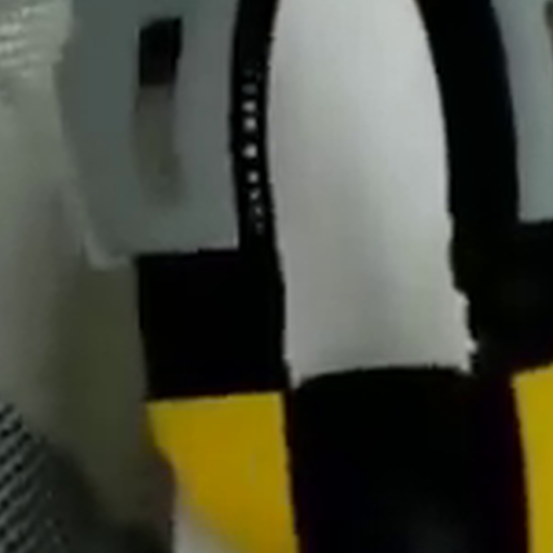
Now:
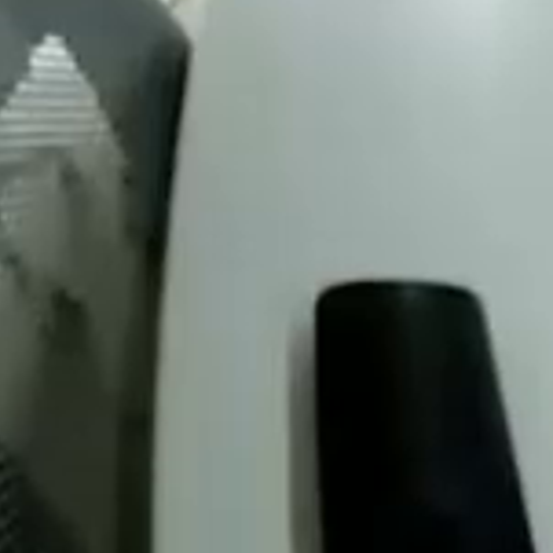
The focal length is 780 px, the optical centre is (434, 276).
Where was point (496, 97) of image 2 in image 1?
hidden
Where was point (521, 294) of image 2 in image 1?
hidden
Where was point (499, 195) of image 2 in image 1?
hidden
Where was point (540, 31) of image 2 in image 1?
out of view
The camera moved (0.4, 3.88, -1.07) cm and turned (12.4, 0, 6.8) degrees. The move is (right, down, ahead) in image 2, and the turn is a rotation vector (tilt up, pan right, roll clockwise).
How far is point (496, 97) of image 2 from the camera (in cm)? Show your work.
Match in image 1: hidden, so can't triangulate
Depth by eye ≈ 23.8 cm
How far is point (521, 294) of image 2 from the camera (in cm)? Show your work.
Match in image 1: hidden, so can't triangulate
Depth by eye ≈ 18.1 cm
